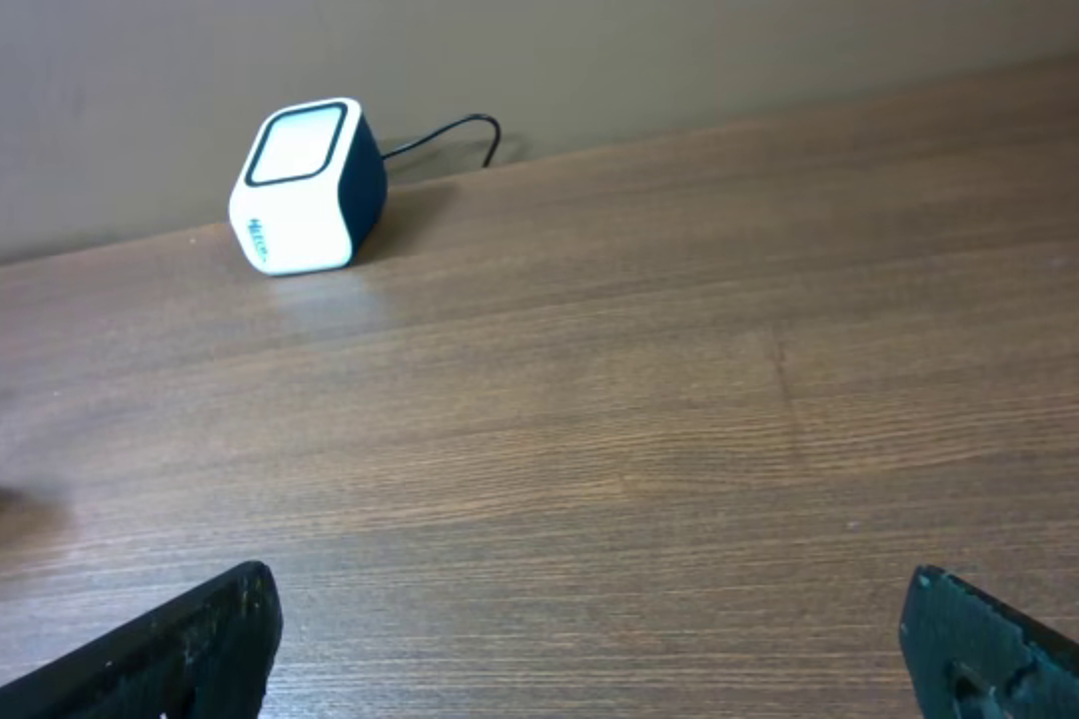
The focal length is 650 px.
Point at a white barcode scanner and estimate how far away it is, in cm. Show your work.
Location: (306, 200)
Endpoints: (231, 203), (383, 173)
Apparent size = √((383 - 231)² + (203 - 173)²) = 155 px
Real size ≈ 11.2 cm
Depth = focal length · real size / apparent size = 650 · 11.2 / 155 = 47.0 cm
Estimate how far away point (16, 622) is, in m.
0.281
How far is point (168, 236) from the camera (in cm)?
60.5
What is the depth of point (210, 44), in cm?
52.8
